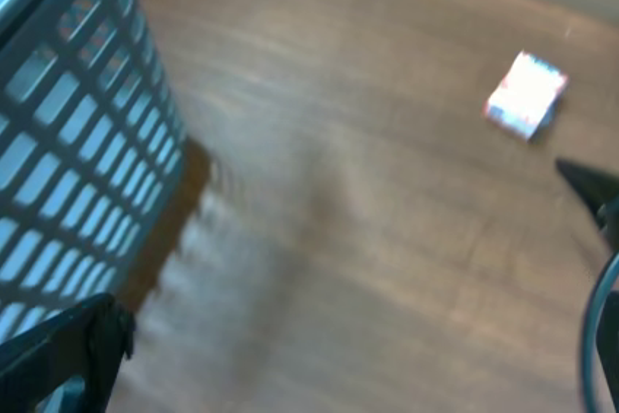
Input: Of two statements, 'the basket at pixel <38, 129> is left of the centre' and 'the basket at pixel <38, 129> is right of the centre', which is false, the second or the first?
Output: the second
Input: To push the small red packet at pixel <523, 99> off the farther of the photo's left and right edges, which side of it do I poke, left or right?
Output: right
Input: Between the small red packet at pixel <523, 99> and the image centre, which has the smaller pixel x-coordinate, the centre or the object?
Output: the centre
